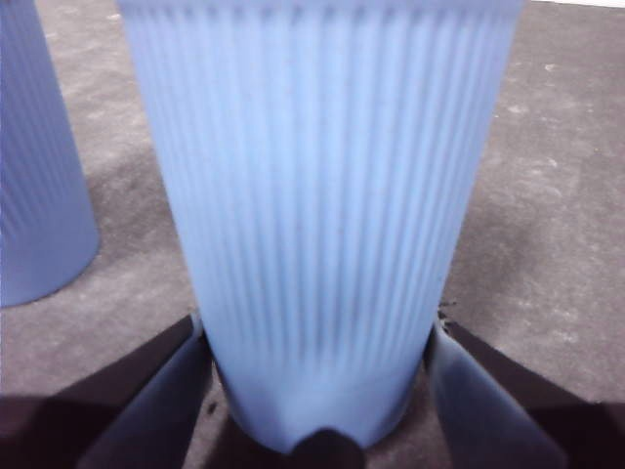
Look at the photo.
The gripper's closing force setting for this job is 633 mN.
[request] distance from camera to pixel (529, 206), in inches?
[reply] 8.3in
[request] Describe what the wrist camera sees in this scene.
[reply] A light blue, ribbed, cup-like object that narrows toward the bottom of the image fills the middle of the view, with dark gripper fingers on either side of its lower end. Part of another blue object is visible at the left edge. The surface behind them is grey and mottled.
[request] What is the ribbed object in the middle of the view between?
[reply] The two gripper fingers
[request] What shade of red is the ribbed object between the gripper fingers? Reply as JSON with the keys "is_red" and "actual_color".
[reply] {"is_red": false, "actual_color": "light blue"}
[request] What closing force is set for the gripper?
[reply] The gripper's closing force is set to 633 mN.
